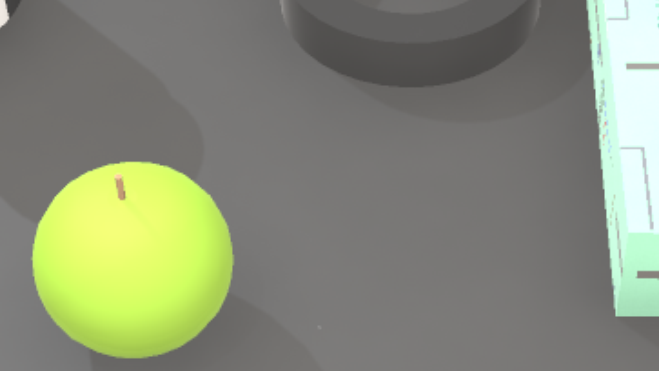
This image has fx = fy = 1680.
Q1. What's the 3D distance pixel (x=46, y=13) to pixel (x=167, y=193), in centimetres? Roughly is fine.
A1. 19 centimeters

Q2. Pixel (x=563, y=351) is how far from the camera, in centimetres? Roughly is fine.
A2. 59 centimeters

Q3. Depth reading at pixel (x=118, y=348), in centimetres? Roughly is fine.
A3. 57 centimeters

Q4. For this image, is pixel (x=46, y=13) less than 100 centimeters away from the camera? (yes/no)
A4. yes

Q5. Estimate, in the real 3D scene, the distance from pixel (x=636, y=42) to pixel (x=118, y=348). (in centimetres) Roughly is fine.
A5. 23 centimeters

